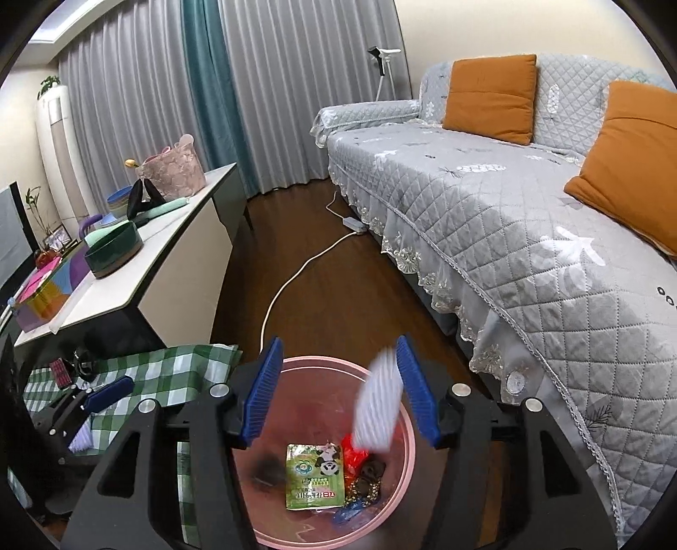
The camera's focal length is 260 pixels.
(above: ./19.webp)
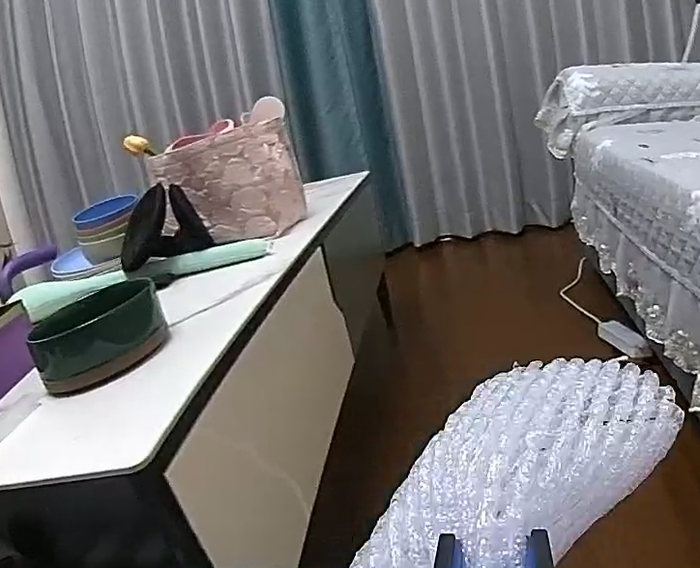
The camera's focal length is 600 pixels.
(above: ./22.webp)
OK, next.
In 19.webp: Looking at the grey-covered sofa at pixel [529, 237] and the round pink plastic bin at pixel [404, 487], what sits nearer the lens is the round pink plastic bin.
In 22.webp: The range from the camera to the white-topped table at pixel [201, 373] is 46 cm.
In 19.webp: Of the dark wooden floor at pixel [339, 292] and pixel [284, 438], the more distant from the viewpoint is the dark wooden floor at pixel [339, 292].
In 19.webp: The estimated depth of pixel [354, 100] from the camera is 175 cm.
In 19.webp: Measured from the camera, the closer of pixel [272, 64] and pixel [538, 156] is pixel [538, 156].
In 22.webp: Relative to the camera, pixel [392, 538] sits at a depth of 12 cm.
